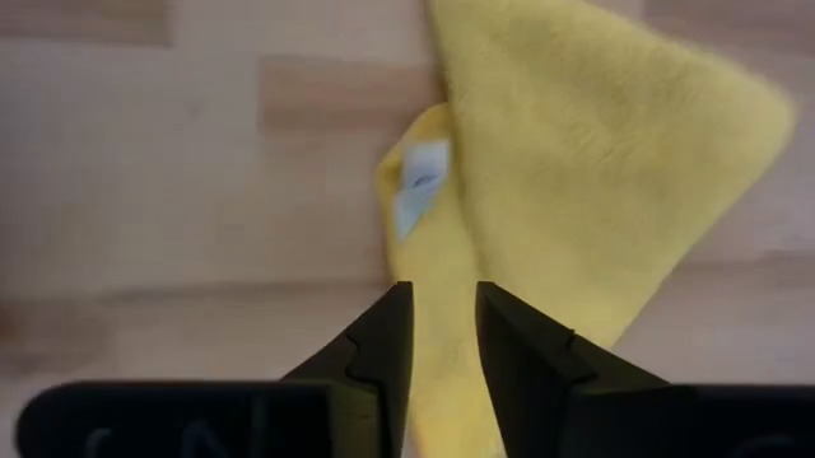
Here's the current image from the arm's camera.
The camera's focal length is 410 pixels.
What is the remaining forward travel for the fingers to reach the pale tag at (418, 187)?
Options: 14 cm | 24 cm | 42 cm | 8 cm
8 cm
